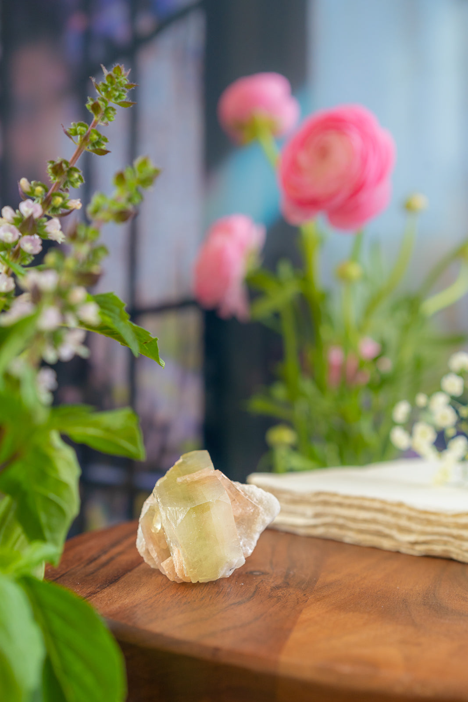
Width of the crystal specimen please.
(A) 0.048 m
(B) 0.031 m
A
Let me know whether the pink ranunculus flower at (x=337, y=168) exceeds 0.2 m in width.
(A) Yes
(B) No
B
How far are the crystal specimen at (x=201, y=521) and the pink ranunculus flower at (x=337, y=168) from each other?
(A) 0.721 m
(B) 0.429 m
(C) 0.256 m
C
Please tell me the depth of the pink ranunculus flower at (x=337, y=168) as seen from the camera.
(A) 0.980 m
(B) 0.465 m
B
